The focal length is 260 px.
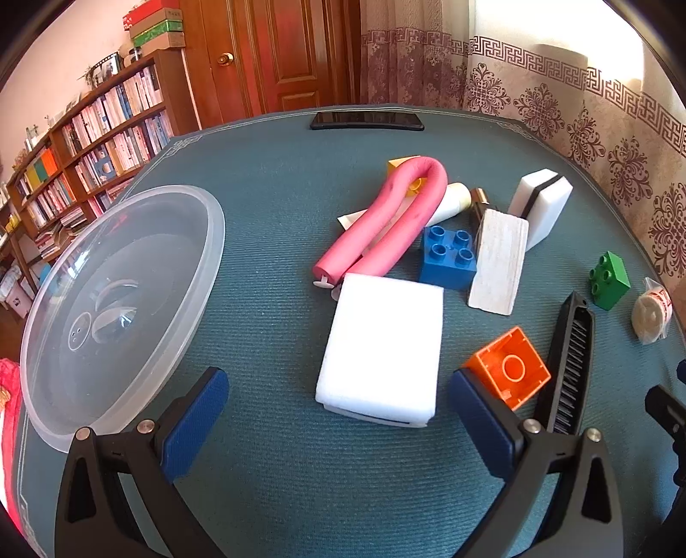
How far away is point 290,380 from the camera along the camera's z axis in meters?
0.120

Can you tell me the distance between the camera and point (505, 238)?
126mm

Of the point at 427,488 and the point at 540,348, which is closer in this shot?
the point at 427,488

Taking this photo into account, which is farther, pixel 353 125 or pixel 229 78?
pixel 229 78

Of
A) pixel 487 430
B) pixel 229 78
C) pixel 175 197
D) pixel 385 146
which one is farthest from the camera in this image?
pixel 229 78

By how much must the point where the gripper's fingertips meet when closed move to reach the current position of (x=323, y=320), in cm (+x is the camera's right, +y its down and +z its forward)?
(-0.8, -2.0, 0.9)

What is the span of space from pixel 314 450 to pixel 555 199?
208mm

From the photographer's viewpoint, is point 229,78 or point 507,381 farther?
point 229,78

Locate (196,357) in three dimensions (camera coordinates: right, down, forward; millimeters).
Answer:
(-79, 36, 129)

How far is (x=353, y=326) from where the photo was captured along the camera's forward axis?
0.339ft

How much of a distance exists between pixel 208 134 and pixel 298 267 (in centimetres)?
42.3

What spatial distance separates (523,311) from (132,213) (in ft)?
1.060

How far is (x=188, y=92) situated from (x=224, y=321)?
1319mm

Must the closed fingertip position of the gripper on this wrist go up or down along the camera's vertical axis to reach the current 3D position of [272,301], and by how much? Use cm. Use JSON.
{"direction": "up", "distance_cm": 3.0}

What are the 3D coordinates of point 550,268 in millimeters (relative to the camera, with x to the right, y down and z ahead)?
(159, -18, 149)

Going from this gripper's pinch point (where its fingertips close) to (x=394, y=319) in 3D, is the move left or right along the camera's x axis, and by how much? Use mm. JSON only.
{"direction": "right", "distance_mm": 23}

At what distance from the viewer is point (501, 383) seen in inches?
3.59

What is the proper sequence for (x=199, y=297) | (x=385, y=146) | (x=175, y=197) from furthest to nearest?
1. (x=385, y=146)
2. (x=175, y=197)
3. (x=199, y=297)

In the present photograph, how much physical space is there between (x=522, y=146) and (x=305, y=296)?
0.428 m

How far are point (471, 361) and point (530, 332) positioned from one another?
58 mm

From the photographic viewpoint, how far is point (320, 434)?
10.4 centimetres

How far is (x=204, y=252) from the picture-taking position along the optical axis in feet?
0.417

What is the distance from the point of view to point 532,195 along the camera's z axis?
13.1 centimetres

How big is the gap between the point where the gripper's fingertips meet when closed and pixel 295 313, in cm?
3.5

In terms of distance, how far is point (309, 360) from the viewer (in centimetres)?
12.6

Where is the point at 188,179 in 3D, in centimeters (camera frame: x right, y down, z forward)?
(-18.9, -14.3, 27.0)

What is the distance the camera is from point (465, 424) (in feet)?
0.283
